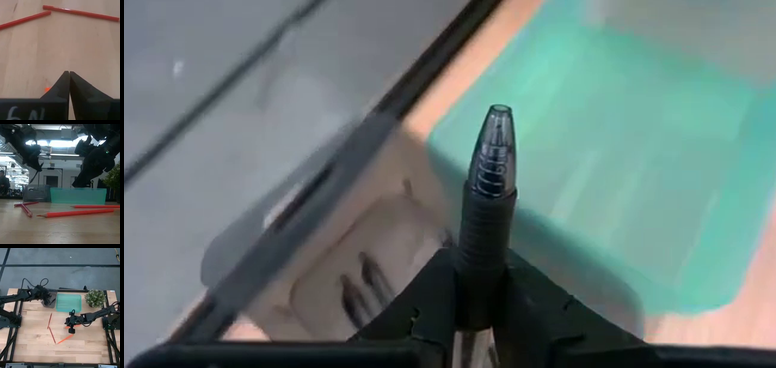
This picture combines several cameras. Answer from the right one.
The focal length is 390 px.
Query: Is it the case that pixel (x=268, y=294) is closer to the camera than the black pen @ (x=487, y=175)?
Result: nope
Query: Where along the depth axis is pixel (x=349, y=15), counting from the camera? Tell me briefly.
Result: The picture puts pixel (x=349, y=15) at a depth of 47.4 inches.
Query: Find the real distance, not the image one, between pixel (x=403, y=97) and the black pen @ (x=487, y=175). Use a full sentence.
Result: The actual distance between pixel (x=403, y=97) and the black pen @ (x=487, y=175) is close to 11.0 inches.
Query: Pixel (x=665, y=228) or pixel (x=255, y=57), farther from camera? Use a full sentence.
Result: Looking at pixel (x=665, y=228) and pixel (x=255, y=57), the one further back is pixel (x=255, y=57).
